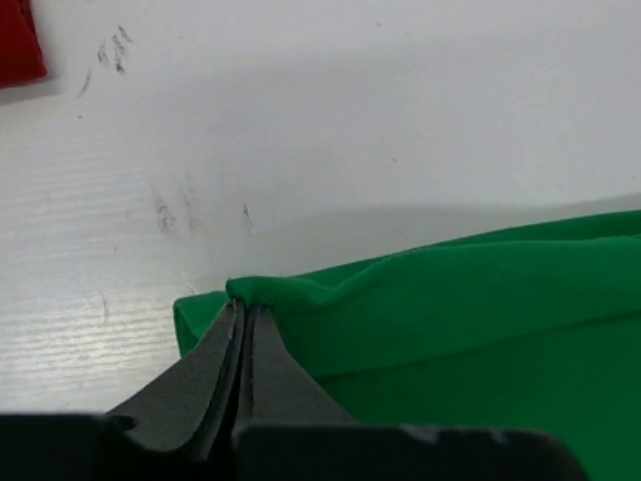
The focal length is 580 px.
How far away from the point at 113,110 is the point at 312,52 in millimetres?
106

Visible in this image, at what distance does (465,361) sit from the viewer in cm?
24.7

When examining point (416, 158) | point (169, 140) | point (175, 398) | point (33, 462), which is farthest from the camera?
point (416, 158)

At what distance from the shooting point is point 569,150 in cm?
32.1

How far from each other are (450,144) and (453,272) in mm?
108

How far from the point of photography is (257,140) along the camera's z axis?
11.24 inches

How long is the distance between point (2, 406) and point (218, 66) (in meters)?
0.187

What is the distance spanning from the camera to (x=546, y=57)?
332mm

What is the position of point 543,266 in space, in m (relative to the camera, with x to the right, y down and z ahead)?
(0.087, 0.010, 0.236)

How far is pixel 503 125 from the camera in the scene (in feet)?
1.037

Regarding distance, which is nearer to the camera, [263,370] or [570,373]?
[263,370]

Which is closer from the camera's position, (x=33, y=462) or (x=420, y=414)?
(x=33, y=462)

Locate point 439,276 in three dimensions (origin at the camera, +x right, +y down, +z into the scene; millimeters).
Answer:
(44, 13, 218)

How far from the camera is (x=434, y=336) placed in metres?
0.225

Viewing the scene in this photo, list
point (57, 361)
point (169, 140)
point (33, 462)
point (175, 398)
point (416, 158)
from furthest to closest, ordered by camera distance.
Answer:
1. point (416, 158)
2. point (169, 140)
3. point (57, 361)
4. point (175, 398)
5. point (33, 462)

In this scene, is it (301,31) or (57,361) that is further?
(301,31)

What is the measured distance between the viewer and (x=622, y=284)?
251mm

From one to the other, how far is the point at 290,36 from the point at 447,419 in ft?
0.659

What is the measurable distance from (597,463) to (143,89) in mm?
270

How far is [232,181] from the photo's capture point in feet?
0.912

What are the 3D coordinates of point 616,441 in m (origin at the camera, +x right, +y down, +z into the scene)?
(0.130, 0.089, 0.265)

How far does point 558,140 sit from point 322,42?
0.447ft

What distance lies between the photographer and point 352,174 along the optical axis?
0.292 metres
